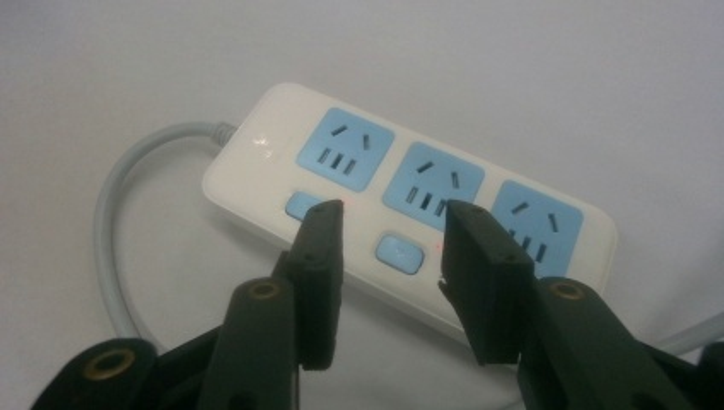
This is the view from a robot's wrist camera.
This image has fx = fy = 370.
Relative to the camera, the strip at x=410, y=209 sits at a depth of 15.0 centimetres.
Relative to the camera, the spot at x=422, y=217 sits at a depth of 14.8 centimetres.
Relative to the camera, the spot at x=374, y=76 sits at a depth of 21.4 centimetres.
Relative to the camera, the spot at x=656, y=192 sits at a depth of 18.1 centimetres.
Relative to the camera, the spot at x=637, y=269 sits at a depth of 16.7 centimetres.
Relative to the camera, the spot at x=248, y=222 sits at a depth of 15.3 centimetres.
